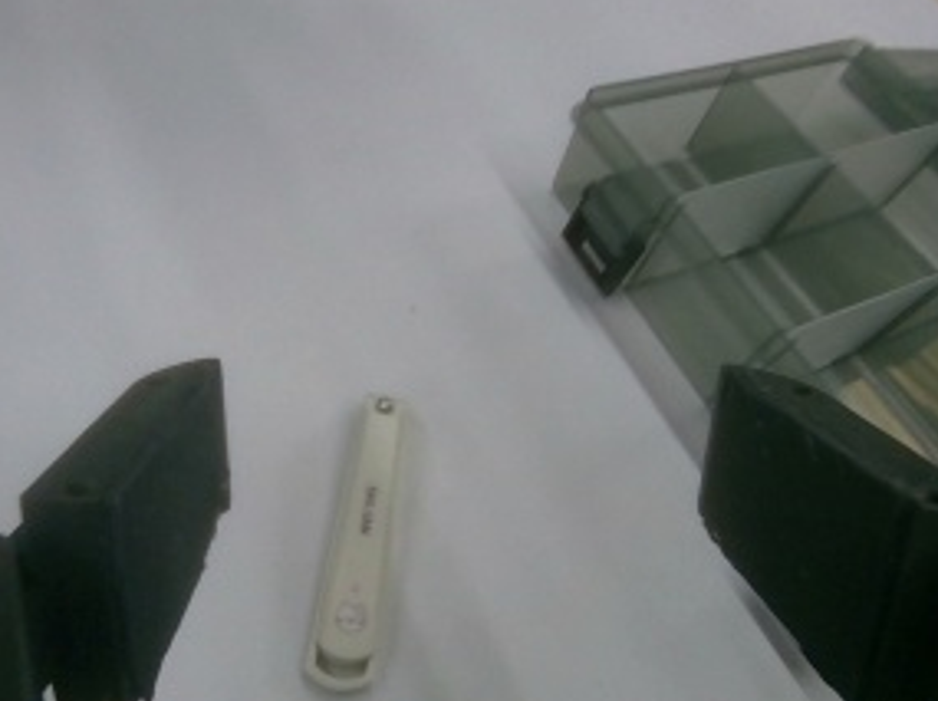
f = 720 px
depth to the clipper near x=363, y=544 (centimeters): 16.5
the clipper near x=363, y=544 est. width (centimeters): 1.6
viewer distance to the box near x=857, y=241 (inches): 8.6
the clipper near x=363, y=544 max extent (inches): 2.8
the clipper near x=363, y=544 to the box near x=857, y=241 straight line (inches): 7.0
